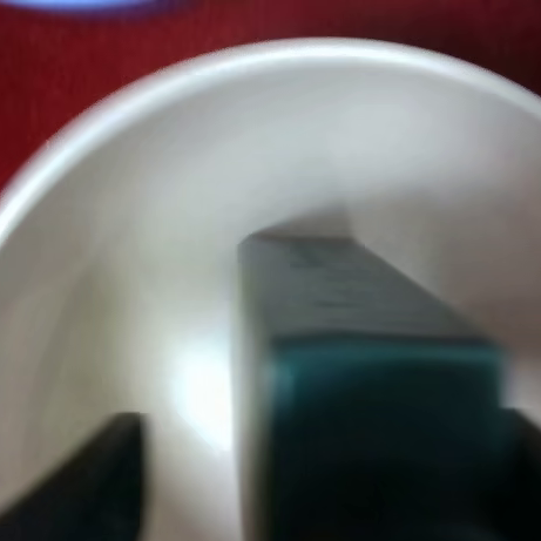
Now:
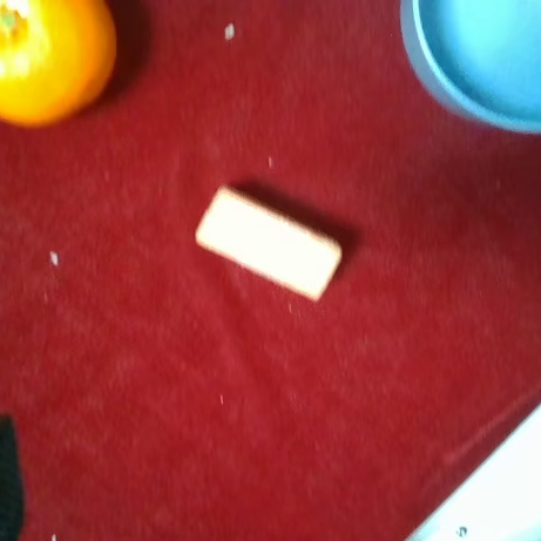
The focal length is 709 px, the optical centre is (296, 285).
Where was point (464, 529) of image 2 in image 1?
out of view
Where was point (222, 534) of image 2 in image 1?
out of view
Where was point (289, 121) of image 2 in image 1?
out of view
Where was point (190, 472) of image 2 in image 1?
out of view
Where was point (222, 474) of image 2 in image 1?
out of view
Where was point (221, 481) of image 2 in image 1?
out of view
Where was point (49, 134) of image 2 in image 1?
out of view
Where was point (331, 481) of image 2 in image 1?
out of view
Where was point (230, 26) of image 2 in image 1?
out of view
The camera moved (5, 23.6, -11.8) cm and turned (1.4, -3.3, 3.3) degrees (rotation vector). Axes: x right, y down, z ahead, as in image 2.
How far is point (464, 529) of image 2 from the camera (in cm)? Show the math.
Match in image 1: out of view, so can't triangulate
Depth ≈ 40.2 cm
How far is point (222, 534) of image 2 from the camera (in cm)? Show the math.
Match in image 1: out of view, so can't triangulate
Depth ≈ 39.0 cm
